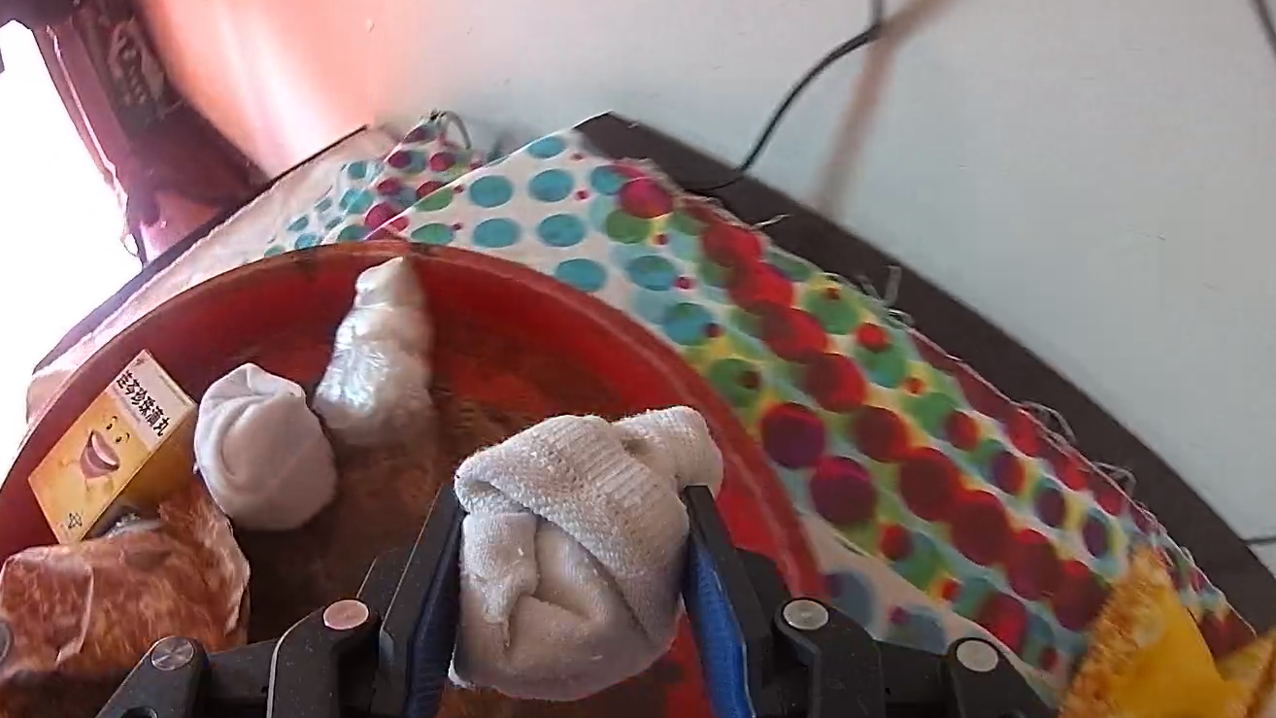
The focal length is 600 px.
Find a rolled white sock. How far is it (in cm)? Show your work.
Position in the image: (576, 564)
Endpoints: (460, 551), (683, 555)
Apparent span = sqrt((683 - 460)^2 + (555 - 551)^2) = 223 px
True span: about 3.8 cm
Distance from the camera = focal length * true span / apparent span = 600 * 3.8 / 223 = 10.2 cm
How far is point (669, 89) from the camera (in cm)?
34.5
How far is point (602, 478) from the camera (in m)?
0.105
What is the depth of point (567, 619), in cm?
8.9
